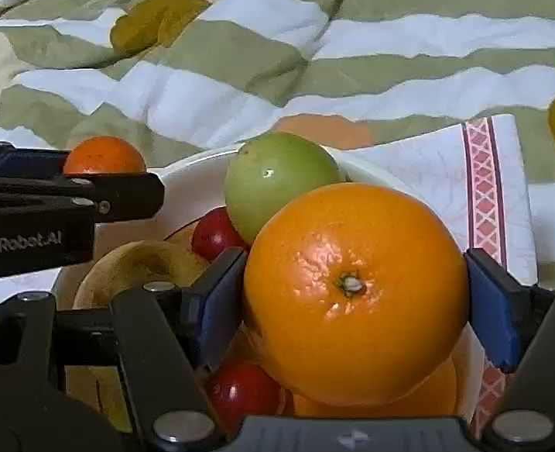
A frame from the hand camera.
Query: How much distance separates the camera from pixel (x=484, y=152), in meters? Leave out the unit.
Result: 0.298
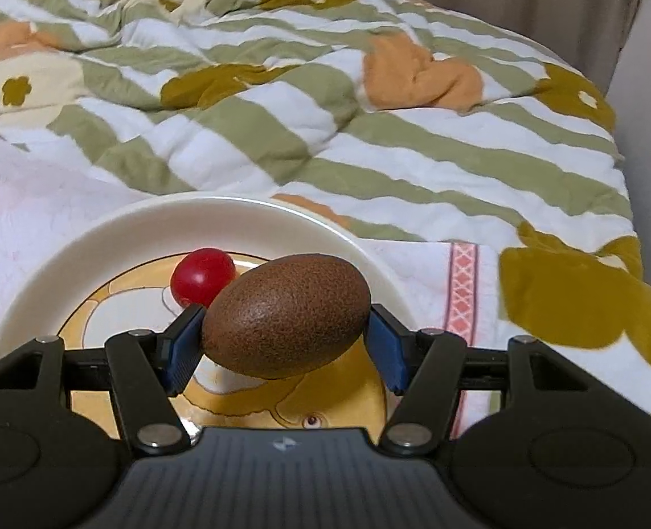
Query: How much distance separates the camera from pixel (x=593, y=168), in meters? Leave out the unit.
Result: 0.560
